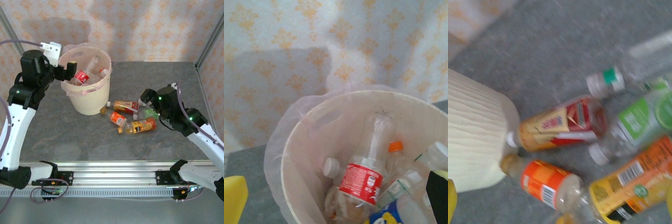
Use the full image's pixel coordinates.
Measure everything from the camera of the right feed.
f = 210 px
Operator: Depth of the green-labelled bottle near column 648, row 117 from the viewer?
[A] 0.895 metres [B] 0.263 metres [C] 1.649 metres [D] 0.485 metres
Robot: B
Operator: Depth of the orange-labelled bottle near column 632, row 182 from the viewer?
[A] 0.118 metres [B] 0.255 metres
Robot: B
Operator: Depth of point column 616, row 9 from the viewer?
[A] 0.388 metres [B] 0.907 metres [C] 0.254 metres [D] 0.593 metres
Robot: A
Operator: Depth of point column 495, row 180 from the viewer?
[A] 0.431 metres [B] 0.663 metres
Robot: A
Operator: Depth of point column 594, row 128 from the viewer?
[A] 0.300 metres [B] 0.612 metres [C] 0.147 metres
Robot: A
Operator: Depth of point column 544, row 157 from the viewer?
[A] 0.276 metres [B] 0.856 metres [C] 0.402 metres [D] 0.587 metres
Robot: C
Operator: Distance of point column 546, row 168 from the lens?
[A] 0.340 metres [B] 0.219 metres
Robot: A
